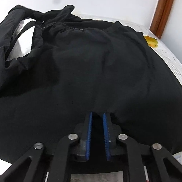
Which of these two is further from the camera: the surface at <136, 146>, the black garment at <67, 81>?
The black garment at <67, 81>

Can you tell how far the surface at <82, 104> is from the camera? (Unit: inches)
5.6 in

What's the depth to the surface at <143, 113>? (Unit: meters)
0.137 m

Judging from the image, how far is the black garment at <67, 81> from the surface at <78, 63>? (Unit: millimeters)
39 mm

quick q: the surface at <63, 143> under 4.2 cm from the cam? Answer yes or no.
No

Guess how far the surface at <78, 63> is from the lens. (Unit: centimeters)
17.9 cm

